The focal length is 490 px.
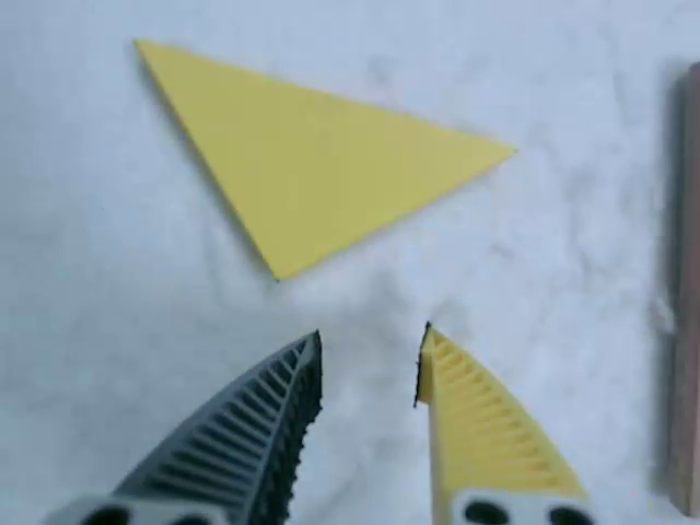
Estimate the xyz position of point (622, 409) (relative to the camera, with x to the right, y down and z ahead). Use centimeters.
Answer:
(7.6, 4.1, 13.9)

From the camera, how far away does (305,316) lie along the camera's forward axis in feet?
0.445

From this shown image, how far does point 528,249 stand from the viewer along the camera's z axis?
134mm

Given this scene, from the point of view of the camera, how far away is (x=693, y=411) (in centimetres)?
13.8

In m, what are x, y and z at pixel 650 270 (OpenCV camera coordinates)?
(0.081, 0.002, 0.134)

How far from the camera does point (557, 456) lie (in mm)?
88

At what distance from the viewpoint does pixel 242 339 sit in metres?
0.136

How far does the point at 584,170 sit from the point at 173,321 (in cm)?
11.8

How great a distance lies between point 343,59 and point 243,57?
26 millimetres

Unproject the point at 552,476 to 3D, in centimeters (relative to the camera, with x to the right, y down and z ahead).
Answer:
(3.4, 3.6, 8.4)

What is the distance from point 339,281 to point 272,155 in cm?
3.8

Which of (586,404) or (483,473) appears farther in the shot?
(586,404)

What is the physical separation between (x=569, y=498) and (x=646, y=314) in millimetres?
78

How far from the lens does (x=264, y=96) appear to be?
12.2 centimetres

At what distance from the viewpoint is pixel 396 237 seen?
133 mm

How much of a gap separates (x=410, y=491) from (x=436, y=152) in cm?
9.4

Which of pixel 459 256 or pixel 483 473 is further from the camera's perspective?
pixel 459 256

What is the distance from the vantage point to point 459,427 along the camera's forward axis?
96mm

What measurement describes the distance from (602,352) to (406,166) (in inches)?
2.96

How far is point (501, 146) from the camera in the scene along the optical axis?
123 mm
